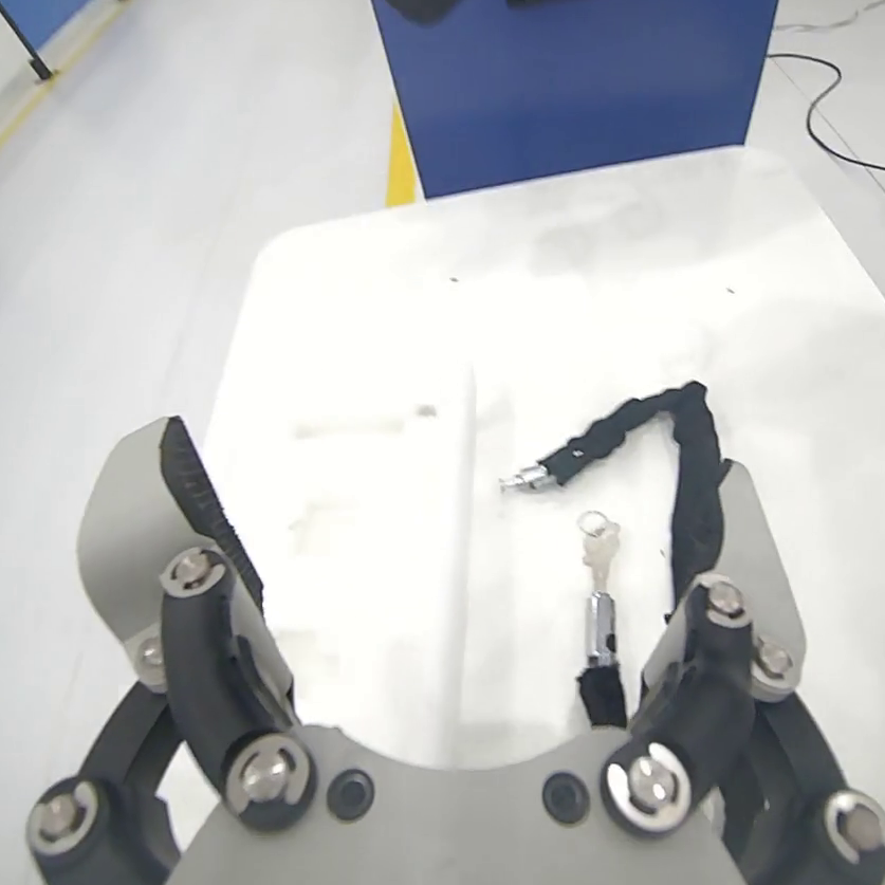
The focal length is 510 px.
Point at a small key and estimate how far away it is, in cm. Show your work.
Position in the image: (600, 539)
Endpoints: (597, 512), (608, 590)
Size in the image = √((608 - 597)² + (590 - 512)²) = 79 px
Real size ≈ 5.3 cm
Depth = focal length · real size / size in the image = 510 · 5.3 / 79 = 34.2 cm
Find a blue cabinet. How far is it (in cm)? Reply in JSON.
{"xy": [576, 43], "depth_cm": 50.9}
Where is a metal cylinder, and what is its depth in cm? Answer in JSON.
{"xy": [600, 624], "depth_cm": 30.8}
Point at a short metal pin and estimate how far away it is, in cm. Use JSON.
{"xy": [521, 478], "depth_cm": 37.9}
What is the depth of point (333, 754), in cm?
6.3
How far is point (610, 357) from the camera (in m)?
0.426
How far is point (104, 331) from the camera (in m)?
1.576
